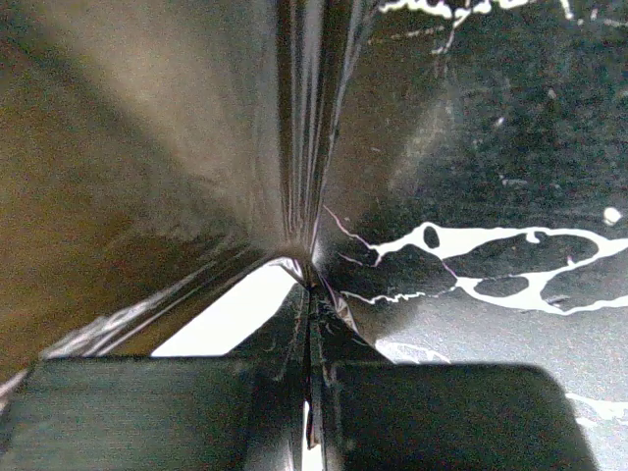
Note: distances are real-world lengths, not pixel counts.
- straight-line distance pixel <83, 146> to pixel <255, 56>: 0.086 m
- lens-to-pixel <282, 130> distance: 0.109 m
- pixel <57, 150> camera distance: 0.143 m
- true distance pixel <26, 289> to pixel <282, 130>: 0.133 m
